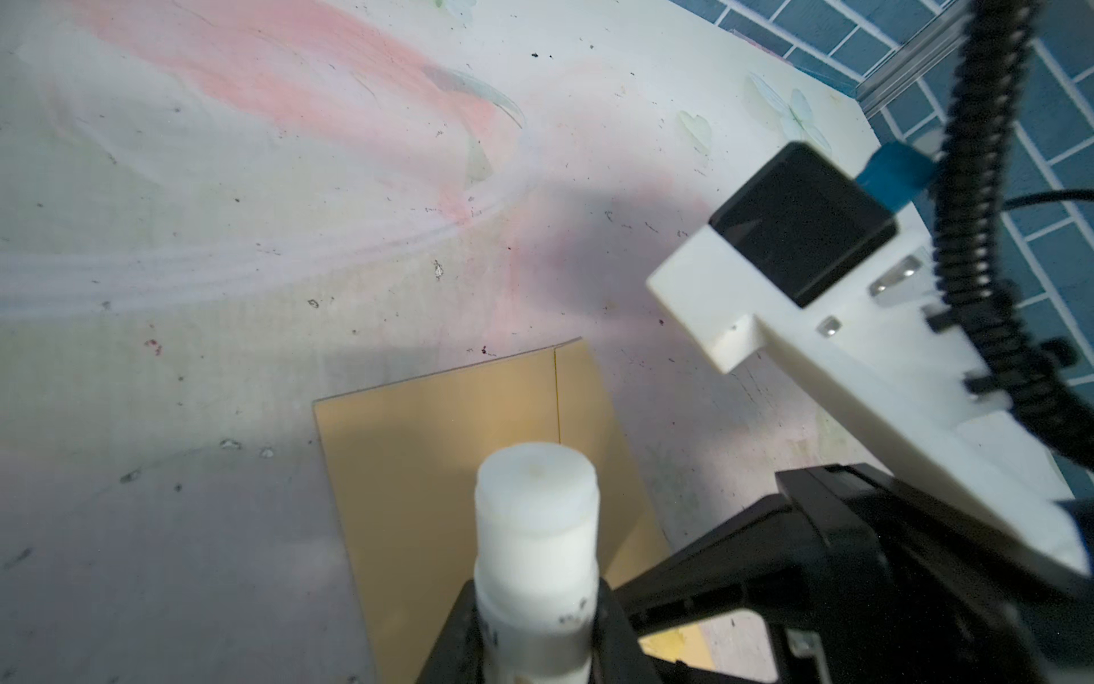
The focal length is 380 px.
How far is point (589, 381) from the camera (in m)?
0.169
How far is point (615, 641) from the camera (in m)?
0.071
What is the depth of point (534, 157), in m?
0.204
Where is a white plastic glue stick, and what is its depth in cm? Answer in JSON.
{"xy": [537, 495], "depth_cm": 6.5}
